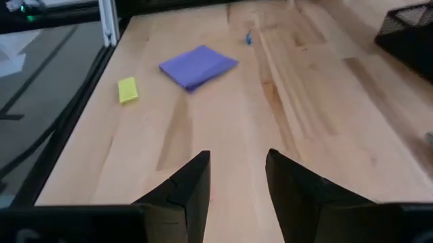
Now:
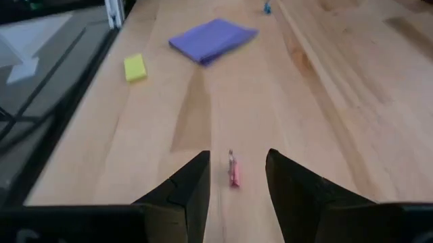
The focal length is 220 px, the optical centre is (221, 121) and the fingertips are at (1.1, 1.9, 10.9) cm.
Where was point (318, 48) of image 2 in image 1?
[287, 82]
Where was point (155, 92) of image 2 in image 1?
[145, 114]
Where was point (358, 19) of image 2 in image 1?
[322, 56]
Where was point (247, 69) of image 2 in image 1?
[226, 98]
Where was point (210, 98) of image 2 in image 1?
[192, 123]
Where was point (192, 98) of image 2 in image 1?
[177, 122]
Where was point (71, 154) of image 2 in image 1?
[71, 167]
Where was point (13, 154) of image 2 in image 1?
[20, 167]
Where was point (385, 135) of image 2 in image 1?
[329, 163]
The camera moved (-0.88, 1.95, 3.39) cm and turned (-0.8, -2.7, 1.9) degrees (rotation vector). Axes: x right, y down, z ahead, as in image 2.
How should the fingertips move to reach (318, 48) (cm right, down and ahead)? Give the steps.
Same point in image 1: (287, 82)
Lens distortion: small
Without the rotation = (287, 82) rotated by (0.8, 2.7, -1.9) degrees = (297, 76)
Parallax in y = 76 − 48 = 28 px
Pixels from centre = 76 − 121 = -45 px
Depth = (focal length × move down − pixels from centre × move ahead) ÷ parallax = (220 × 1.95 − (-45) × 3.39) ÷ 28 = (429 − (-152.55)) ÷ 28 = 581.55 ÷ 28 = 20.8 cm
Right of the camera ≈ 9.3 cm
Down from the camera ≈ -7.0 cm
Offset = (right, down, depth) − fingertips = (9.3, -7.0, 20.8) − (1.1, 1.9, 10.9) = (8.2, -8.9, 9.9) cm
Would the fingertips close on that exact spot? no
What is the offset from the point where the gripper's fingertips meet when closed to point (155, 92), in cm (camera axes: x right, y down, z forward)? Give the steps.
Same point in image 1: (145, 114)
Lens distortion: small
Without the rotation = (145, 114) rotated by (0.8, 2.7, -1.9) degrees = (156, 113)
Parallax in y = 113 − 92 = 21 px
Pixels from centre = 113 − 121 = -8 px
Depth = (focal length × move down − pixels from centre × move ahead) ÷ parallax = (220 × 1.95 − (-8) × 3.39) ÷ 21 = (429 − (-27.12)) ÷ 21 = 456.12 ÷ 21 = 21.7 cm
Right of the camera = (x − centre x) × depth ÷ focal length = (155 − 221) × 21.7 ÷ 220 = -6.5 cm
Down from the camera = (y − centre y) × depth ÷ focal length = (92 − 121) × 21.7 ÷ 220 = -2.9 cm
Offset = (right, down, depth) − fingertips = (-6.5, -2.9, 21.7) − (1.1, 1.9, 10.9) = (-7.6, -4.8, 10.8) cm
Would the fingertips close on that exact spot? no
